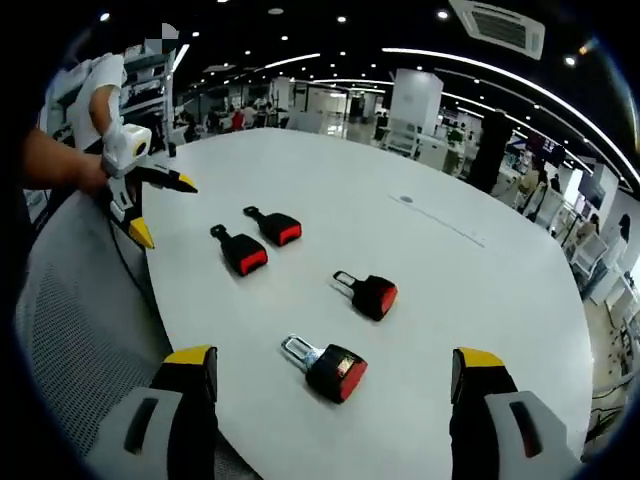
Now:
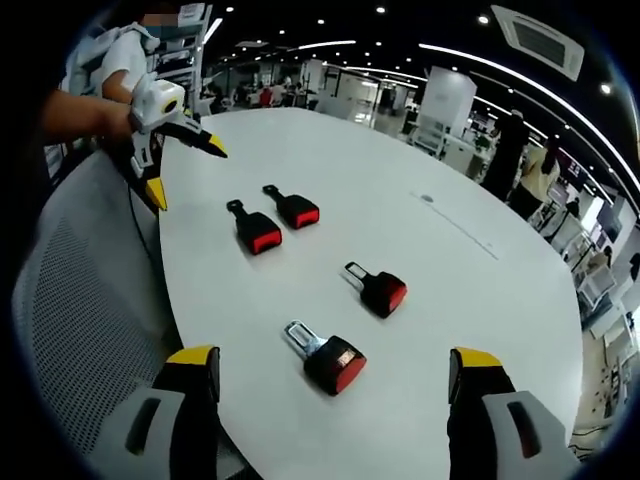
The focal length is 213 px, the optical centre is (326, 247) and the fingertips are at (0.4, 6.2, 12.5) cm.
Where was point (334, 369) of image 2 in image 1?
[335, 377]
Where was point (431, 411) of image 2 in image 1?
[435, 406]
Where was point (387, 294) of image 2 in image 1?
[378, 297]
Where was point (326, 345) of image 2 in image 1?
[324, 354]
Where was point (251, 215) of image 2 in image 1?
[235, 238]
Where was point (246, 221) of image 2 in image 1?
[231, 244]
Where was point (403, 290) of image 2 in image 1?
[393, 291]
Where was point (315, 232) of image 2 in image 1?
[300, 247]
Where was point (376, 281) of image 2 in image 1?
[365, 286]
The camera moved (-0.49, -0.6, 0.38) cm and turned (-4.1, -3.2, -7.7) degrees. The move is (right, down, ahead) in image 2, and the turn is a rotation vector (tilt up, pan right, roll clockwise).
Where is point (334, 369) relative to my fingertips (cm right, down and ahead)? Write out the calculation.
In image 1: (335, 377)
Lens distortion: too large to triangulate
Depth ≈ 17.7 cm
Right of the camera ≈ 0.7 cm
Down from the camera ≈ 11.6 cm
From the fingertips = (right, down, depth) − fingertips = (0.7, 11.6, 17.7) − (0.4, 6.2, 12.5) = (0.3, 5.4, 5.2) cm
Would the fingertips close on that exact spot? no
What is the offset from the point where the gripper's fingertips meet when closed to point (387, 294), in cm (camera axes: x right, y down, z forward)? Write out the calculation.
In image 1: (378, 297)
Lens distortion: small
With the camera's turn undone = (378, 297) rotated by (4.1, 3.2, 7.7) degrees = (384, 289)
Parallax in y = 289 − 294 = -5 px, too small to triangulate
Depth ≈ 25.1 cm
Right of the camera ≈ 7.5 cm
Down from the camera ≈ 5.9 cm
From the fingertips = (right, down, depth) − fingertips = (7.5, 5.9, 25.1) − (0.4, 6.2, 12.5) = (7.1, -0.3, 12.6) cm
Would the fingertips close on that exact spot? no
